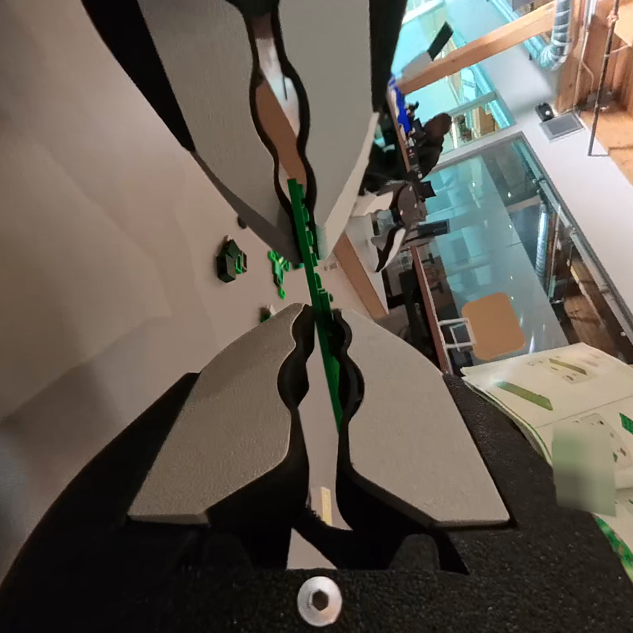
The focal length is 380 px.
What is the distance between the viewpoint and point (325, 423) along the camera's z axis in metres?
0.358

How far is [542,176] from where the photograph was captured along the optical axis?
492.5cm

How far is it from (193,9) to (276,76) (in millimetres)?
347

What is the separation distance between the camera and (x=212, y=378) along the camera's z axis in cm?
9.2

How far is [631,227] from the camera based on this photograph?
3985mm

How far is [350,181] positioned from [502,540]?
0.116 metres

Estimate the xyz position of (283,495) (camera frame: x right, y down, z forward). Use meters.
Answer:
(-0.006, 0.033, 0.068)

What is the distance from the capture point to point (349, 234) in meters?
0.587

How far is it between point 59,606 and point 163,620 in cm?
1.7

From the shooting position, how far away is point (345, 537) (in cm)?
10.1

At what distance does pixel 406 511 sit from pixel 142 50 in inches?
5.33

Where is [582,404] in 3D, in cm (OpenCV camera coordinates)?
(27.3, 9.1, 37.8)

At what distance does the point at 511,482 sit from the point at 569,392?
40.4 cm

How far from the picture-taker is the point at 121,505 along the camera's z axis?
6.3 centimetres

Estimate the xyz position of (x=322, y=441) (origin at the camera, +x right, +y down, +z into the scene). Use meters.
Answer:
(0.006, 0.116, 0.339)

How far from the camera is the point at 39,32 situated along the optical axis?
18.0cm

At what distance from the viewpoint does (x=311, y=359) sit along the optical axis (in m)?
0.375

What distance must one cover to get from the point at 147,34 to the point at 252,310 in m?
0.193
